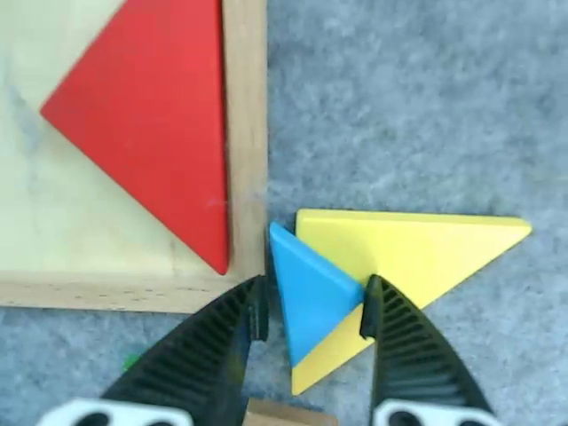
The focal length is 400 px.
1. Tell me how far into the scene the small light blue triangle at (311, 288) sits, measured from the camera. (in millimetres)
roughly 117 millimetres
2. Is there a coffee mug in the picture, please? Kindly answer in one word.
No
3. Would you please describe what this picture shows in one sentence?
Black gripper fingers are positioned around a blue triangular piece that overlaps a yellow one on a grey surface, beside a wooden tray holding a red piece.
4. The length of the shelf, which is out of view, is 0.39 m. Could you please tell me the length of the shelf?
The shelf is 0.39 m long.
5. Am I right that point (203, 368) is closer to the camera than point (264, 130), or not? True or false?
true
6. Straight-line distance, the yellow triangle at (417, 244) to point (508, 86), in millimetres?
roughly 49 millimetres
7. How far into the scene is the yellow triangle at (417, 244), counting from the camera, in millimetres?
roughly 114 millimetres
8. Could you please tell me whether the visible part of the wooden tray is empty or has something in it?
The visible part of the tray has a red piece in it.
